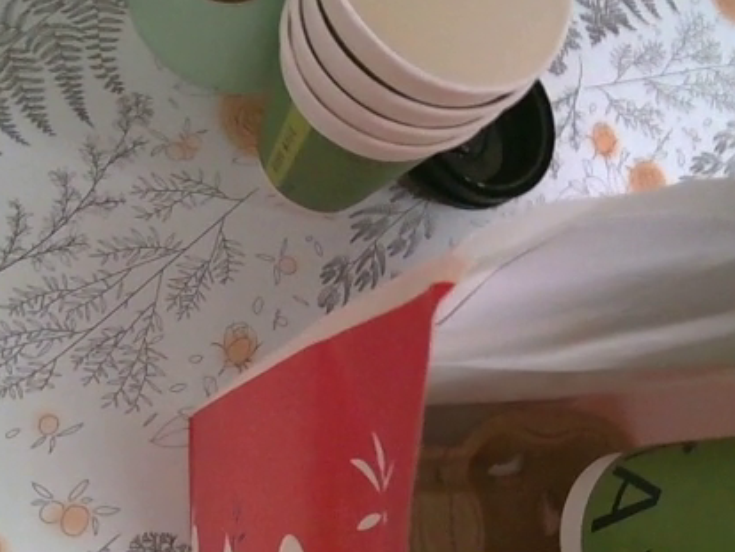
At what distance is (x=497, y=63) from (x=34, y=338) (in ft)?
0.723

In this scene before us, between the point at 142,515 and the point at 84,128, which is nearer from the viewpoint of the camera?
the point at 142,515

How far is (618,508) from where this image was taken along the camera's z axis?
211 mm

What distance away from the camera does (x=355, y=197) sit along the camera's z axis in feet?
1.066

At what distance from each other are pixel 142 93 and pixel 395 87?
17.1 cm

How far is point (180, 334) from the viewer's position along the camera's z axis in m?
0.318

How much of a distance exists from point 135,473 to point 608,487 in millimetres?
196

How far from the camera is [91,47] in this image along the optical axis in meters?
0.339

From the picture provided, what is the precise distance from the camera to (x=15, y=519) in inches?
10.78

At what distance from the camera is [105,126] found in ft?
1.087

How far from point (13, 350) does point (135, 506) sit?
0.086 metres

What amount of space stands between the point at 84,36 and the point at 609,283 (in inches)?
11.19

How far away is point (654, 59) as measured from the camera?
472 mm

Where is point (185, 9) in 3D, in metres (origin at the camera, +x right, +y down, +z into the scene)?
(-0.079, -0.114, 0.305)

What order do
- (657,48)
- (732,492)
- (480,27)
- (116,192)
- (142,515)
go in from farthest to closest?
(657,48), (116,192), (142,515), (480,27), (732,492)

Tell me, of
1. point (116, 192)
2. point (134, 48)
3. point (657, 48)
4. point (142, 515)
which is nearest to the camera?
point (142, 515)

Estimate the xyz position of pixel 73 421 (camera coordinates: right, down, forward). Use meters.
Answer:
(-0.128, 0.063, 0.292)

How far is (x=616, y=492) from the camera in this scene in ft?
0.708

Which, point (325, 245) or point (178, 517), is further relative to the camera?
point (325, 245)

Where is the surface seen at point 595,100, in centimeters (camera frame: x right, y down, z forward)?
(14.1, -10.8, 44.5)

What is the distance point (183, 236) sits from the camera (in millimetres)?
331
